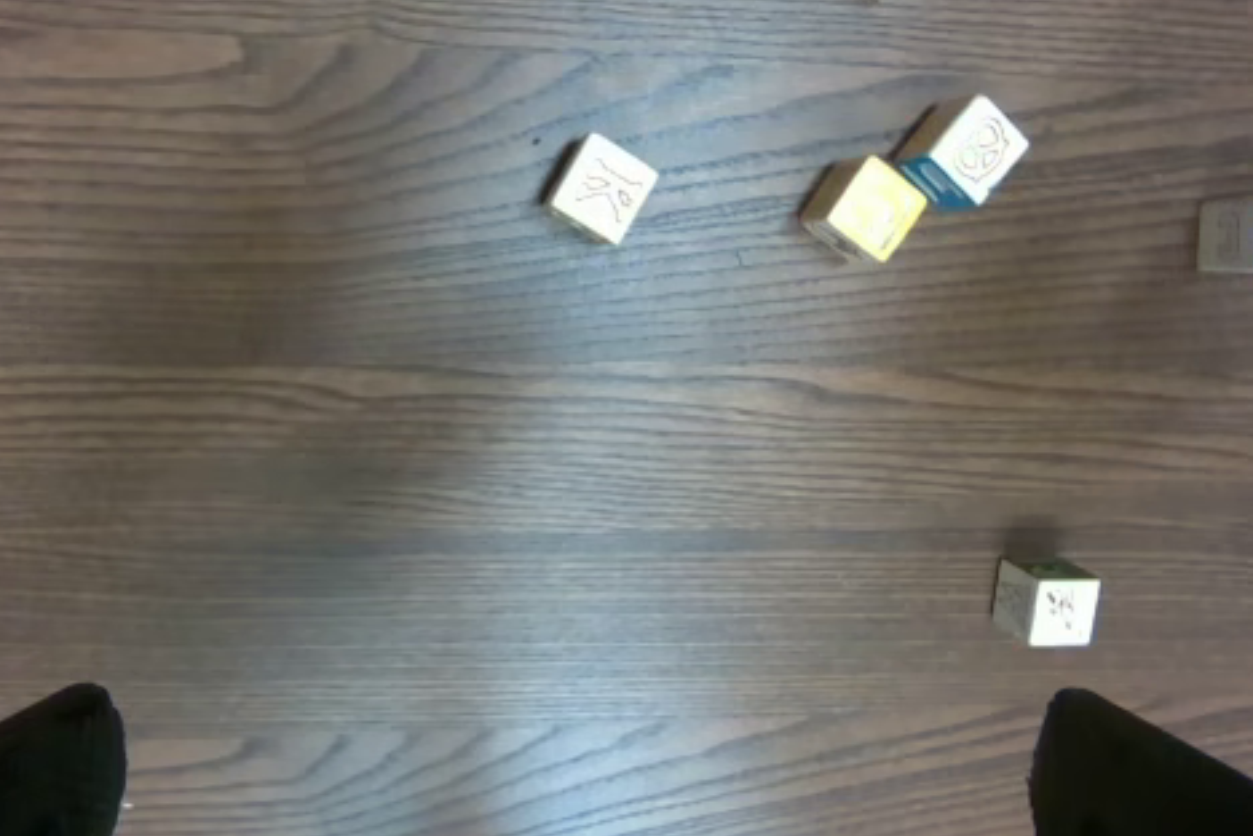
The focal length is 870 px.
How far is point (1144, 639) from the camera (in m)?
0.419
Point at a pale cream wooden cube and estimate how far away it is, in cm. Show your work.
Location: (606, 183)
Endpoints: (580, 225), (624, 152)
Span in pixels = √((624 − 580)² + (225 − 152)²) = 85 px
Real span ≈ 3.1 cm
Depth = focal length × real span ÷ span in pixels = 870 × 3.1 ÷ 85 = 31.7 cm
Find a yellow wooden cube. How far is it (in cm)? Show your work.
Location: (863, 213)
Endpoints: (824, 179), (903, 239)
Span in pixels = √((903 − 824)² + (239 − 179)²) = 99 px
Real span ≈ 3.8 cm
Depth = focal length × real span ÷ span in pixels = 870 × 3.8 ÷ 99 = 33.4 cm
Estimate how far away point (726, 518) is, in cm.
37.9
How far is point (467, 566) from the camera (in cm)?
36.9
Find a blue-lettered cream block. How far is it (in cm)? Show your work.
Location: (965, 148)
Endpoints: (928, 119), (997, 187)
Span in pixels = √((997 − 928)² + (187 − 119)²) = 97 px
Real span ≈ 3.7 cm
Depth = focal length × real span ÷ span in pixels = 870 × 3.7 ÷ 97 = 33.2 cm
